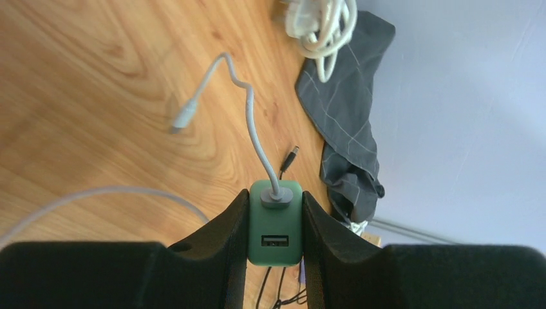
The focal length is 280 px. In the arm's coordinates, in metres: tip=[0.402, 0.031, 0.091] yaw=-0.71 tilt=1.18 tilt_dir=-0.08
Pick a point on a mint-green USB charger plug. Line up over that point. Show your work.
Mint-green USB charger plug: pixel (275, 247)
Going straight down, the gripper lands at: (172, 167)
Offset right in the picture ≈ -0.031 m (measured in the arm's xy plane; from this camera angle, the point appears right of the landing spot)
Offset up in the picture ≈ -0.010 m
Picture right, in the arm's axes = (cos(yaw), sin(yaw)) = (cos(-0.71), sin(-0.71)) = (0.758, -0.652)
Picture up, in the arm's axes = (-sin(yaw), cos(yaw)) = (0.652, 0.758)
Move = offset right × picture right + offset up × picture up = -0.031 × (0.758, -0.652) + (-0.010) × (0.652, 0.758) = (-0.030, 0.013) m
Target = tip + move = (0.402, 0.031) + (-0.030, 0.013) = (0.372, 0.044) m
Length of the move = √((-0.030)² + 0.013²) = 0.033 m
Already lined up (within 0.02 m)? 0.033 ≥ 0.02, so no
